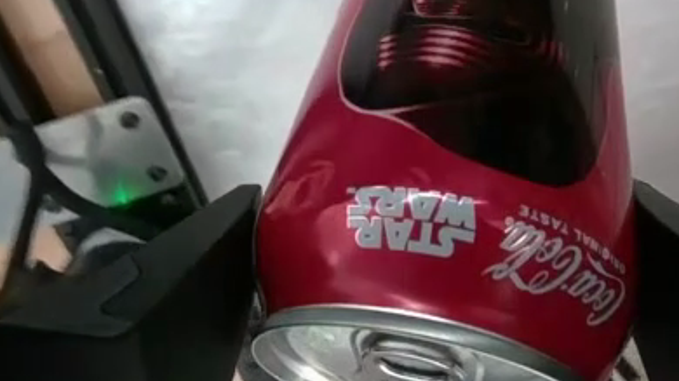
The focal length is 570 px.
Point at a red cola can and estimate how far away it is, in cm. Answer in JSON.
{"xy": [450, 272], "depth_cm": 7.4}
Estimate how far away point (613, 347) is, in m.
0.079
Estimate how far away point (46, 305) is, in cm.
6.2
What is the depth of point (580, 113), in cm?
8.9
